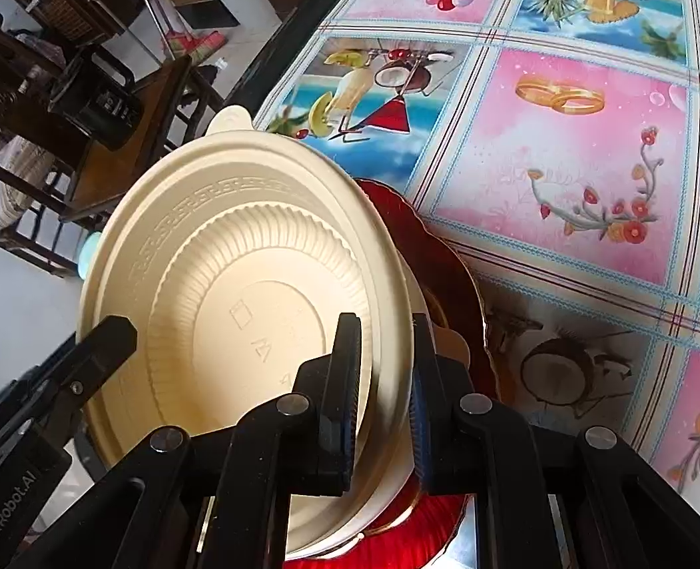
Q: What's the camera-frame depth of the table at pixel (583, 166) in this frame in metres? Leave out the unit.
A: 0.179
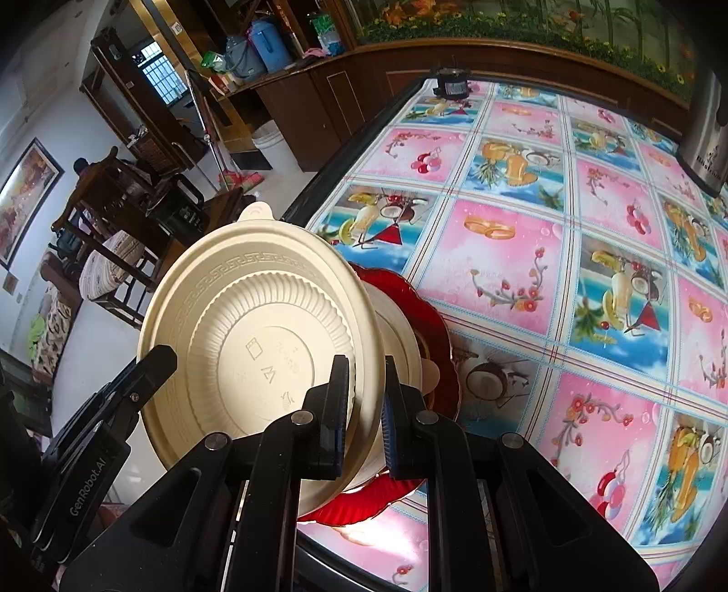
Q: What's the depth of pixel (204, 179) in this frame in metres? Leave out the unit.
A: 2.344
